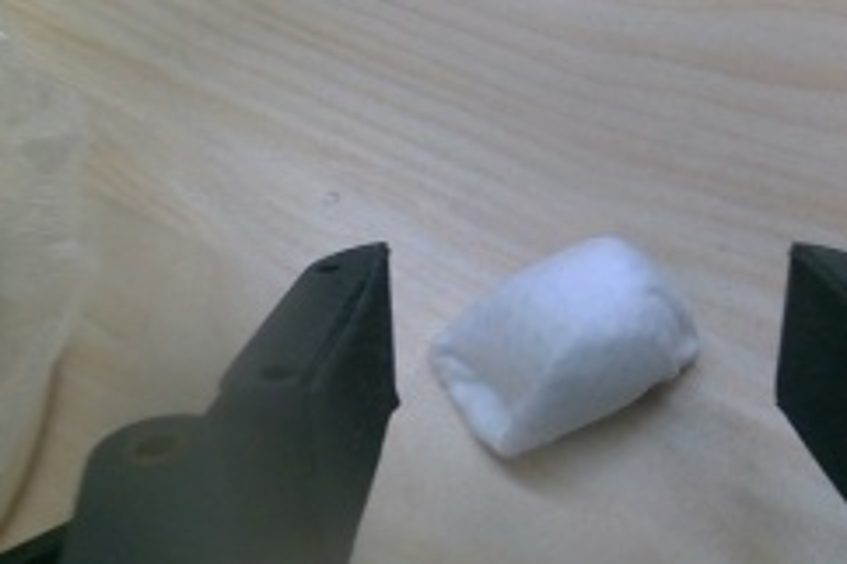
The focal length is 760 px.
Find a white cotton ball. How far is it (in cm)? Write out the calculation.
Location: (579, 331)
Opposite edges: (459, 405), (667, 283)
Apparent size = √((667 - 459)² + (405 - 283)²) = 241 px
Actual size ≈ 4.5 cm
Depth = focal length × actual size / apparent size = 760 × 4.5 / 241 = 14.2 cm
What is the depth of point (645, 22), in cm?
18.6
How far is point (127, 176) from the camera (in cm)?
18.5
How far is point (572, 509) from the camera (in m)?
0.137
